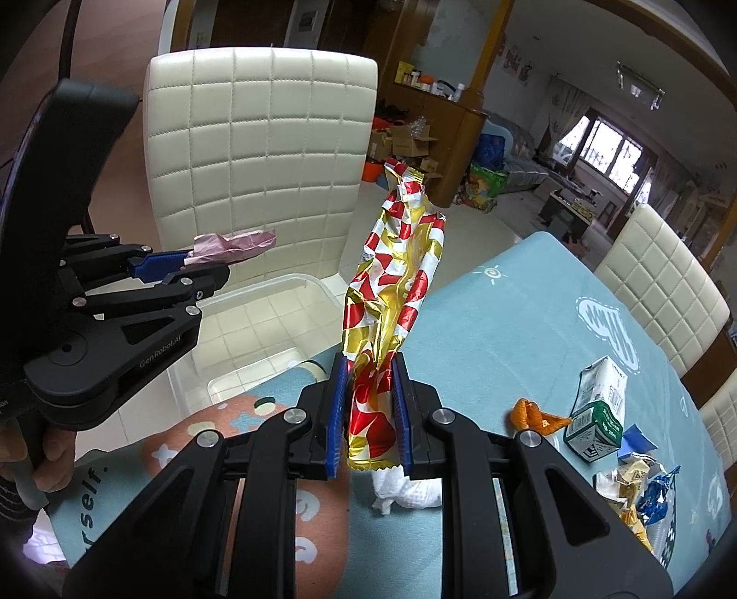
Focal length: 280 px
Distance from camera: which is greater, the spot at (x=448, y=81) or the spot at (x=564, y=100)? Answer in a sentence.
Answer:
Between the spot at (x=448, y=81) and the spot at (x=564, y=100), the object deeper in the scene is the spot at (x=564, y=100).
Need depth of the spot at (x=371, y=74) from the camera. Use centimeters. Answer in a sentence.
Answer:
From where the picture was taken, the spot at (x=371, y=74) is about 38 cm away.
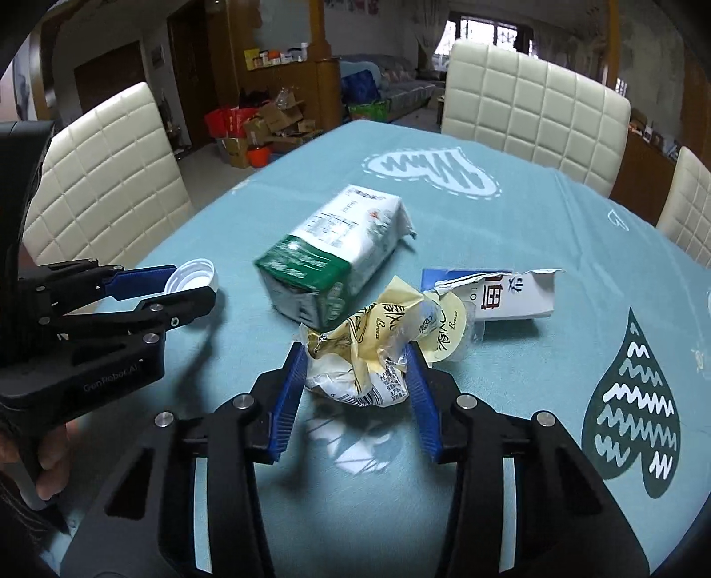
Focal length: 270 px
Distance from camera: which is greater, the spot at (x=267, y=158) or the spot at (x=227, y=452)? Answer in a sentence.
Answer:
Between the spot at (x=267, y=158) and the spot at (x=227, y=452), the object deeper in the scene is the spot at (x=267, y=158).
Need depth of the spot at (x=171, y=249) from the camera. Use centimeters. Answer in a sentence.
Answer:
From where the picture was taken, the spot at (x=171, y=249) is about 23 cm away.
